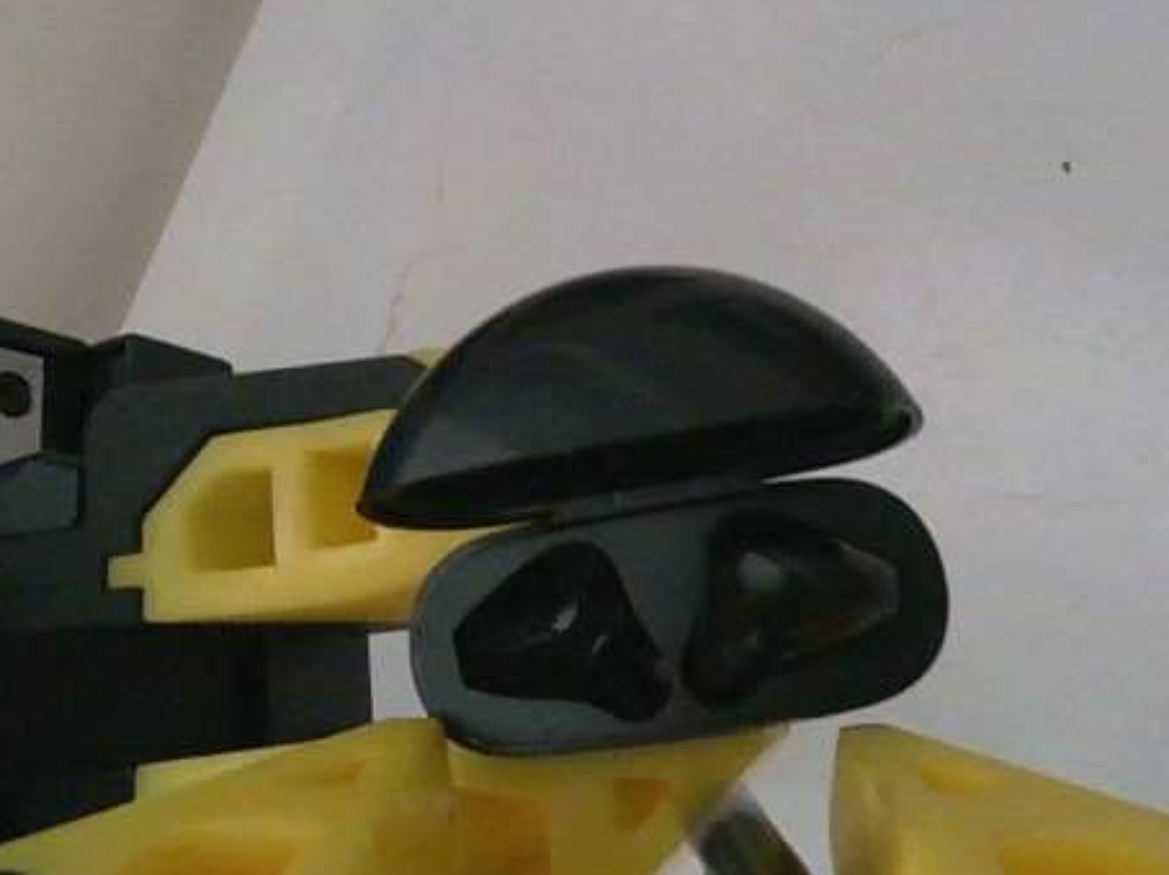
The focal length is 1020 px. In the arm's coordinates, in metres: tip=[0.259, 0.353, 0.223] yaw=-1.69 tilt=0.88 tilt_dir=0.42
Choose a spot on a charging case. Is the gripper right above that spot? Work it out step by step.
Charging case: at (673, 616)
Spot straight below the gripper: (642, 770)
Offset right in the image ≈ 0.007 m
Offset up in the image ≈ 0.014 m
Image right, in the arm's axes = (cos(yaw), sin(yaw)) = (cos(-1.69), sin(-1.69)) = (-0.119, -0.993)
Image up, in the arm's axes = (-sin(yaw), cos(yaw)) = (0.993, -0.119)
Move = offset right × image right + offset up × image up = 0.007 × (-0.119, -0.993) + 0.014 × (0.993, -0.119) = (0.013, -0.009) m
Goal = tip + move = (0.259, 0.353) + (0.013, -0.009) = (0.272, 0.344) m
Length of the move = √(0.013² + (-0.009)²) = 0.016 m
Lined up (within 0.02 m)? 0.016 < 0.02, so yes
